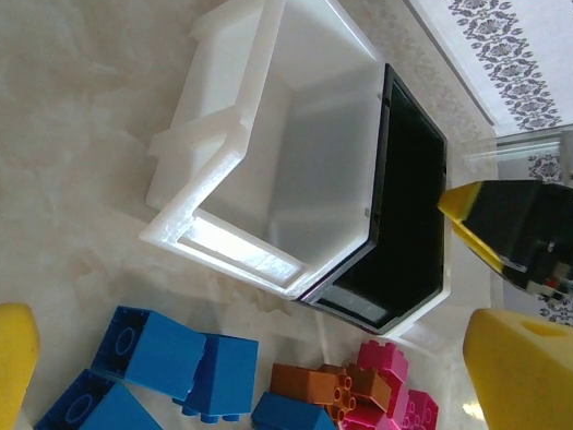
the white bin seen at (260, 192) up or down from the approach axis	down
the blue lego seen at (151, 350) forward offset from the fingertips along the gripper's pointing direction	0.073 m
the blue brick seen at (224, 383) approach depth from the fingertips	0.085 m
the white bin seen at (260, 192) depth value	0.313 m
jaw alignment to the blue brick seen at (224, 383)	left: 0.014 m and down: 0.129 m
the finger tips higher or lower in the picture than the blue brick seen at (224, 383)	higher
